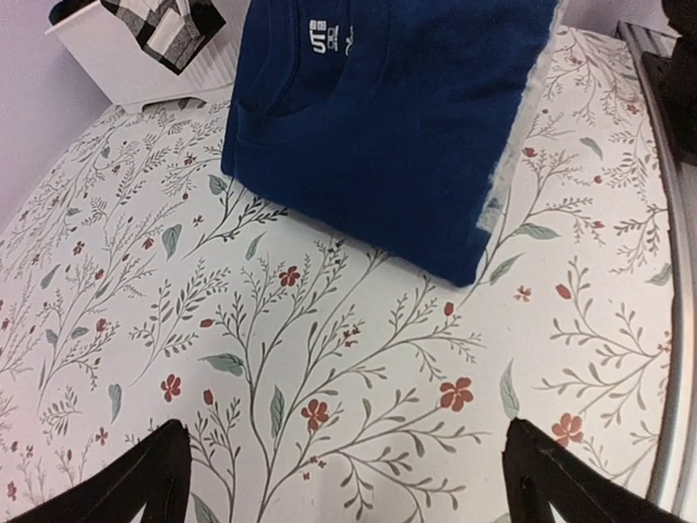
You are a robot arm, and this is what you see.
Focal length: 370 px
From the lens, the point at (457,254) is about 195 mm away.
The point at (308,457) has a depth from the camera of 171 mm.
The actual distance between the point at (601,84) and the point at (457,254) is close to 277 mm.
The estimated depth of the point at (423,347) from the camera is 192 mm.
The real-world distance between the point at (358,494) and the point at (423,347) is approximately 84 mm.
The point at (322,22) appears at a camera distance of 179 mm.
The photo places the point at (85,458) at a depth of 185 mm.
